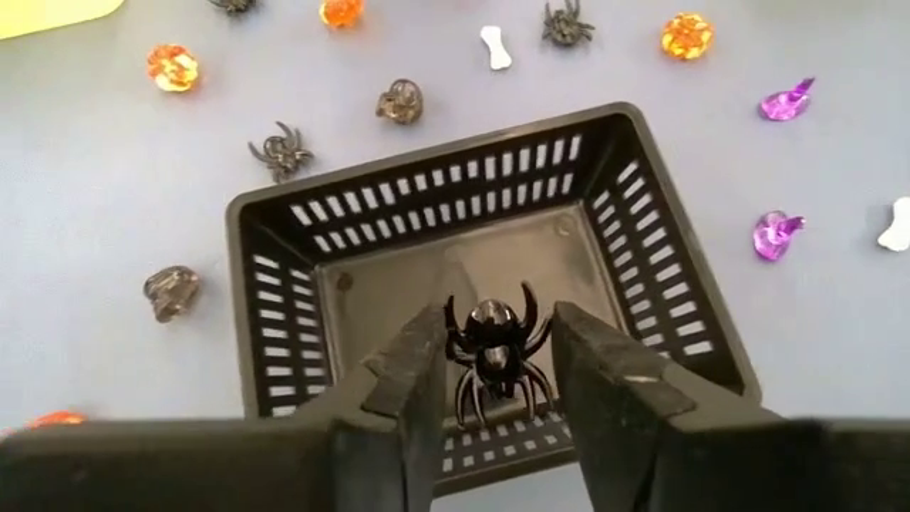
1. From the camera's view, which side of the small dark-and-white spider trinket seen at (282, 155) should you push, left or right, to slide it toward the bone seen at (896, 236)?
left
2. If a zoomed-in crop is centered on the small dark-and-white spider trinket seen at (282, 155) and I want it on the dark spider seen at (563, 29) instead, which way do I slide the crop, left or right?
right
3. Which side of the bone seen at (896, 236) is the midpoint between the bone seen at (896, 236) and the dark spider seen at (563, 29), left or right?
left
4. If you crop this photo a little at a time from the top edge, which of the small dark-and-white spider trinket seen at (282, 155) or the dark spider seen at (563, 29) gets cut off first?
the dark spider
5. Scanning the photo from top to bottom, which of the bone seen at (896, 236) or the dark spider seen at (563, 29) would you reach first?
the dark spider
